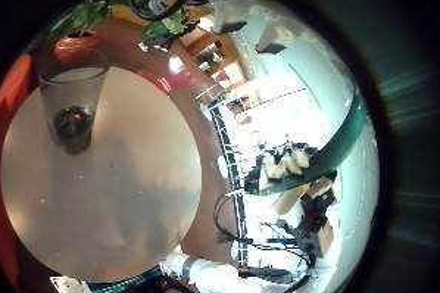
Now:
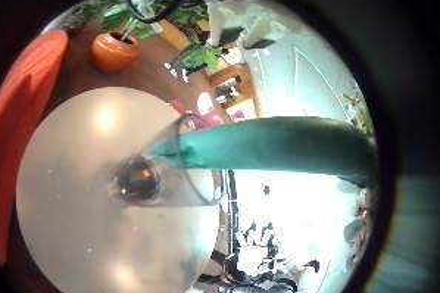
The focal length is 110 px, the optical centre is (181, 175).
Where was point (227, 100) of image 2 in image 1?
[211, 67]
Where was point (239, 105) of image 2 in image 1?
[224, 69]
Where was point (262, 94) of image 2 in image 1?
[247, 56]
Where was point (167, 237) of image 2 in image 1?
[121, 188]
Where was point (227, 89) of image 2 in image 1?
[209, 55]
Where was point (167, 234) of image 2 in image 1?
[121, 185]
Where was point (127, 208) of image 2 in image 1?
[72, 158]
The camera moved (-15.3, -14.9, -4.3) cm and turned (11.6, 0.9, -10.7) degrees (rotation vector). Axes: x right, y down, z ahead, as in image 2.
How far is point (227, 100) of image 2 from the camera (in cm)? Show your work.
Match in image 1: (211, 67)
Lens distortion: too large to triangulate
Depth by eye ≈ 524.9 cm
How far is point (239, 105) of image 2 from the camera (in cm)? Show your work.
Match in image 1: (224, 69)
Lens distortion: too large to triangulate
Depth by eye ≈ 490.1 cm
